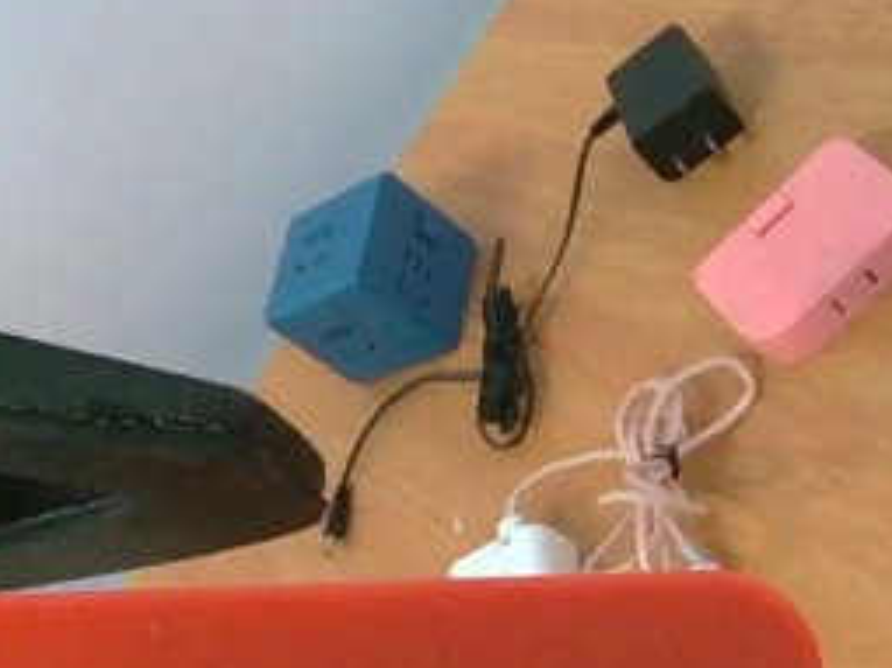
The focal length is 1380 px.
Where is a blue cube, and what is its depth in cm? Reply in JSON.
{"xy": [372, 278], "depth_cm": 54.9}
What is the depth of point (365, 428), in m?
0.596
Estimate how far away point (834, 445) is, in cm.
40.4
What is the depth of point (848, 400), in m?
0.408
